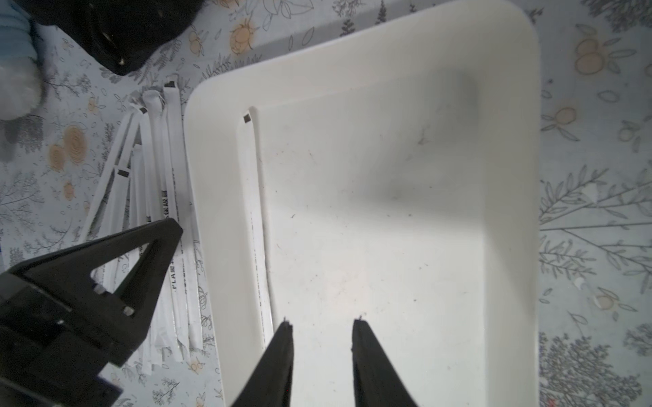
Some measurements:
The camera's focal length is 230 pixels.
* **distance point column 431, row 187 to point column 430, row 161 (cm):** 1.5
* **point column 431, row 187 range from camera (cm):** 14.1
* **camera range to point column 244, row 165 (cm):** 17.9
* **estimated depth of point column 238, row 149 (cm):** 17.9
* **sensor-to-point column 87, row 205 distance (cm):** 25.8
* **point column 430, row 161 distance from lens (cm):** 13.9
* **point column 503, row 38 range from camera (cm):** 10.0
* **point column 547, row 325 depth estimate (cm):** 13.4
